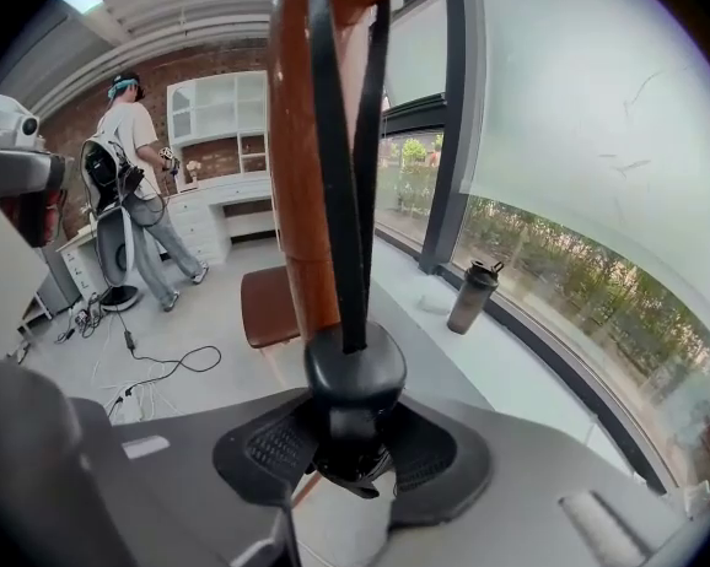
- What's the range from the camera to point [246, 149] (centimeters)? Round it. Leave out the unit.
= 164
- nearer the camera? point [256, 168] or point [451, 138]
= point [451, 138]
- What's the distance to point [392, 172] from the camera position (centimeters)? Round it. Leave out the unit.
= 108
